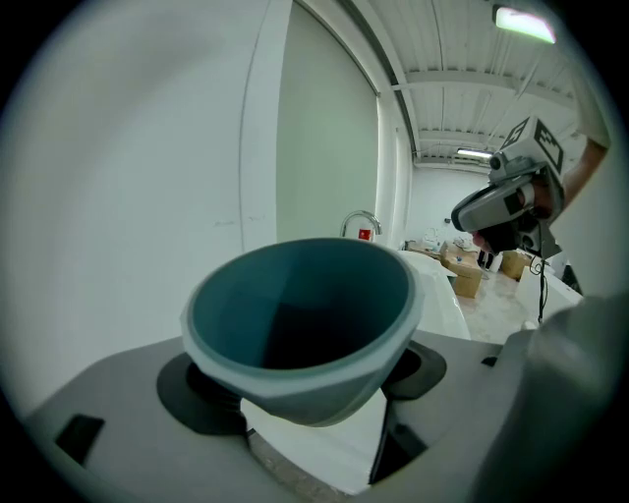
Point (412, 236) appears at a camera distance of 3.55 meters.
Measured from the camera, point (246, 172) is 0.28 meters away.
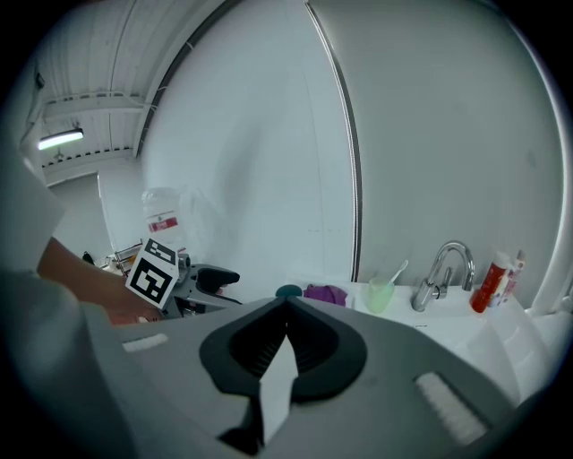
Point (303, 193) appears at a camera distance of 0.45 meters.
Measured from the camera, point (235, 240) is 0.72 meters away.
